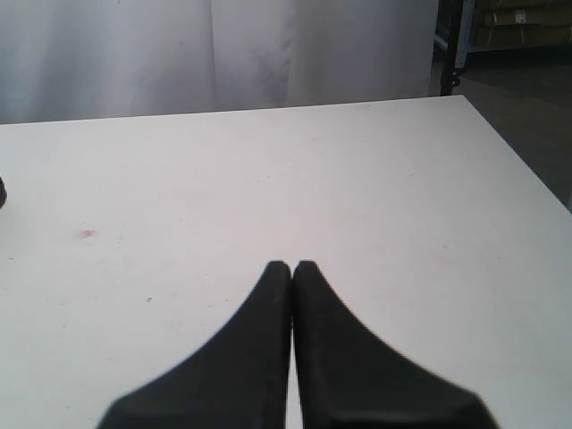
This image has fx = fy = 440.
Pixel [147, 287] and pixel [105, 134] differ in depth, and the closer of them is pixel [147, 287].
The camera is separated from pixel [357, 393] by 6 cm.
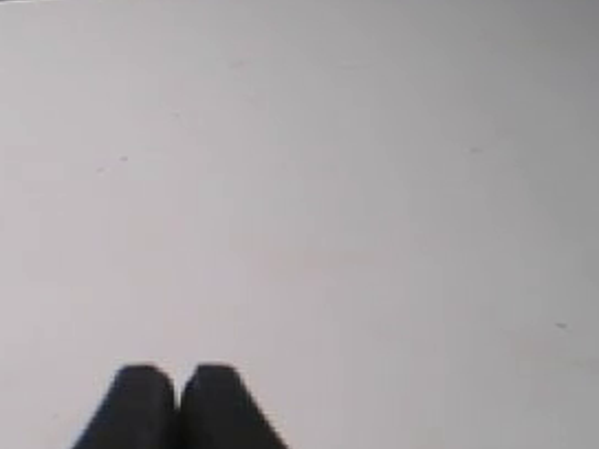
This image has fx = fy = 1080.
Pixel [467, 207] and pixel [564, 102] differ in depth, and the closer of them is pixel [467, 207].
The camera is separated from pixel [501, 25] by 61 cm.
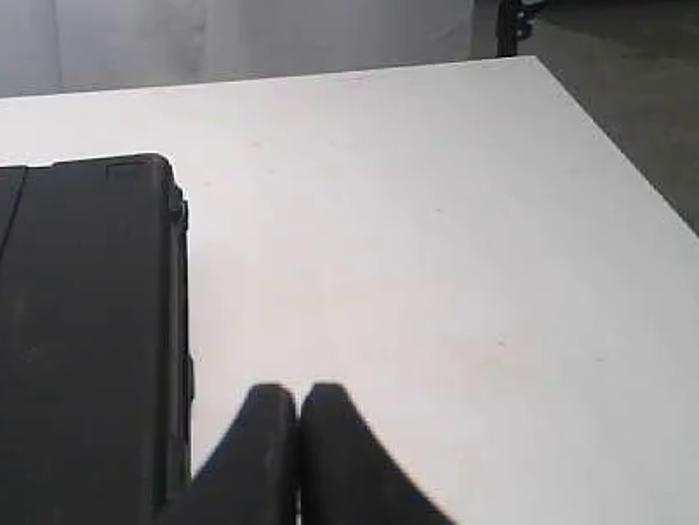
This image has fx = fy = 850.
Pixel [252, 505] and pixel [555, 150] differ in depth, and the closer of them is pixel [252, 505].
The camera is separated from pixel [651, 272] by 46 cm.
